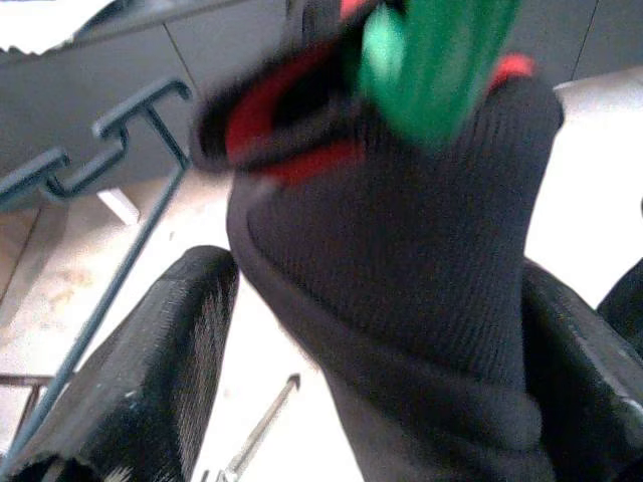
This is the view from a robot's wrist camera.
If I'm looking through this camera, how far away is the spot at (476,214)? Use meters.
0.060 meters

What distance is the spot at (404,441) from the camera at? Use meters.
0.070 meters

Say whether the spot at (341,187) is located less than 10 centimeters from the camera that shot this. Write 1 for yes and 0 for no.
1

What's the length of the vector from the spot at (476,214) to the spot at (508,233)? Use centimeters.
0.7 centimeters

